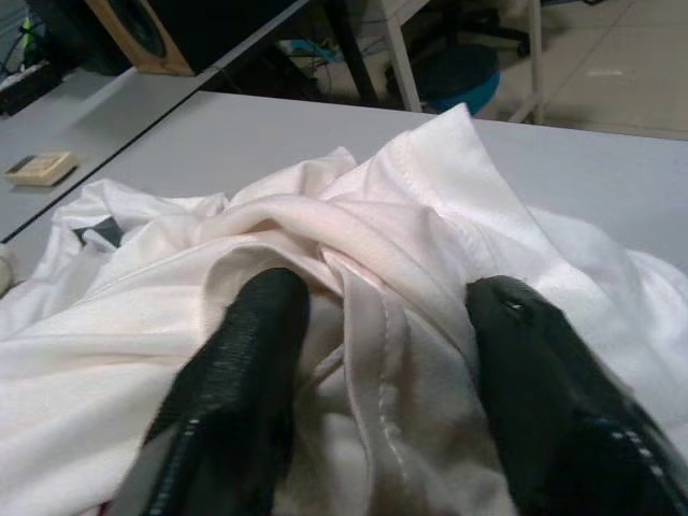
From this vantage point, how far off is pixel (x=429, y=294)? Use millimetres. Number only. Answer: 87
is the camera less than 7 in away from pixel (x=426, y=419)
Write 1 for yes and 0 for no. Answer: 1
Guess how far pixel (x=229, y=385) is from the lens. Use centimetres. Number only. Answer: 6.1
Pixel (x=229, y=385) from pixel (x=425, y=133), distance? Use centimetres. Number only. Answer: 10.1
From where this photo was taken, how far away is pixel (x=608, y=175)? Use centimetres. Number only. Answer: 24.0
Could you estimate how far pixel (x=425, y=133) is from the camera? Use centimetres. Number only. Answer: 13.4
